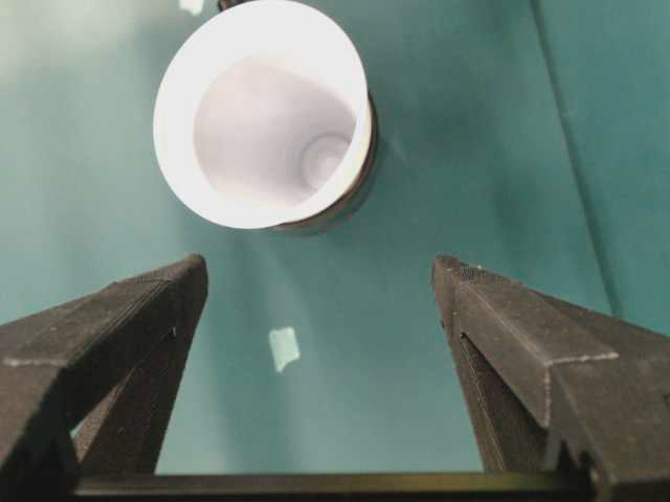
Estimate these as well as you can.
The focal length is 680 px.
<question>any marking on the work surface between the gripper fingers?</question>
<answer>a small pale tape-like patch</answer>
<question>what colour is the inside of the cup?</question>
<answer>The inside of the cup is white.</answer>
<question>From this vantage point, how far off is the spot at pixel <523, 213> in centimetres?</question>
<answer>It's 31.1 cm away.</answer>
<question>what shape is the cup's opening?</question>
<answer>round, looks oval from this angle</answer>
